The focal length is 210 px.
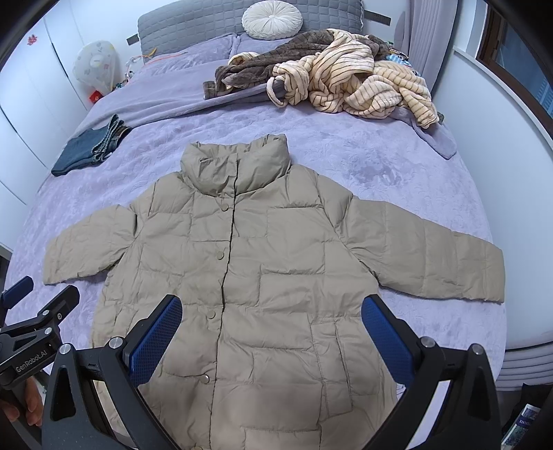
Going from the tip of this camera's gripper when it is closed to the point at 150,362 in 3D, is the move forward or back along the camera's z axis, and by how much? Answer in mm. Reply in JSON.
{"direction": "back", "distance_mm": 59}

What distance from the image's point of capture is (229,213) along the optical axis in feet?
1.319

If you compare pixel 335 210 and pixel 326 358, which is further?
pixel 335 210

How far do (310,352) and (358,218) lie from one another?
23.6 centimetres

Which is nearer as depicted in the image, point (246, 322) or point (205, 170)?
point (246, 322)

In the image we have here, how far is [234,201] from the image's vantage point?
41.3 cm

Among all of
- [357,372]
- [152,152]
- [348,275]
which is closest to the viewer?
[357,372]

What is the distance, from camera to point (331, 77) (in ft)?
1.540

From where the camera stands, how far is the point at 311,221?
14.39 inches

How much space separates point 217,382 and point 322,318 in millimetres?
182

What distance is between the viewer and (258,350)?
27.0 centimetres

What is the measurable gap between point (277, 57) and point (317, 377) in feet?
2.451

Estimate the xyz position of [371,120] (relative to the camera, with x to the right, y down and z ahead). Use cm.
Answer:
(30.8, -35.3, 53.4)

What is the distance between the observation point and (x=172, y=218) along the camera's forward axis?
0.403 metres

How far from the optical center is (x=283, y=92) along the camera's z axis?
539 millimetres

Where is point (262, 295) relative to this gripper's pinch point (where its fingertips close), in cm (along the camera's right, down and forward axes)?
(-1.4, 5.6, 18.7)

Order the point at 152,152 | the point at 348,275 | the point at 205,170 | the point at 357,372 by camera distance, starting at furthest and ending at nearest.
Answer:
the point at 152,152 → the point at 205,170 → the point at 348,275 → the point at 357,372

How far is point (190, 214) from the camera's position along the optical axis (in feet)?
1.336

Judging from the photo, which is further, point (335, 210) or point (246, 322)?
point (335, 210)

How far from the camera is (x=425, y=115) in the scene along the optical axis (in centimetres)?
44.5

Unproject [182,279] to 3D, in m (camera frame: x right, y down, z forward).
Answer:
(-0.155, 0.078, 0.344)

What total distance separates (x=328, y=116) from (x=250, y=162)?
1.130ft

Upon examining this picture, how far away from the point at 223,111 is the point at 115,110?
55.8cm

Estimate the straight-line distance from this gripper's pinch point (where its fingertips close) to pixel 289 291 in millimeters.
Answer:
190

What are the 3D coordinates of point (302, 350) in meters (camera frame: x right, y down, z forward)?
(0.045, 0.163, 0.266)

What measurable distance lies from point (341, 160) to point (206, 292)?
0.404 meters

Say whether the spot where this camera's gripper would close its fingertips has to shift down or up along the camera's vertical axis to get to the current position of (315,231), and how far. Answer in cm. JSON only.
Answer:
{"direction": "up", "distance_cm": 4.2}
